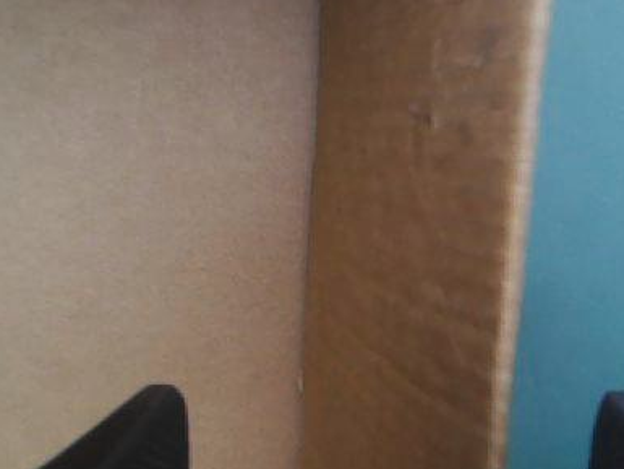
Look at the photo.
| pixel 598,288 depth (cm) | 20.5 |
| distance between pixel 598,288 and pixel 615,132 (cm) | 4.1 |
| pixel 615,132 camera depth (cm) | 20.2 |
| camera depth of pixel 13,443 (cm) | 22.4 |
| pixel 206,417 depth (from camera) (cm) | 22.1 |
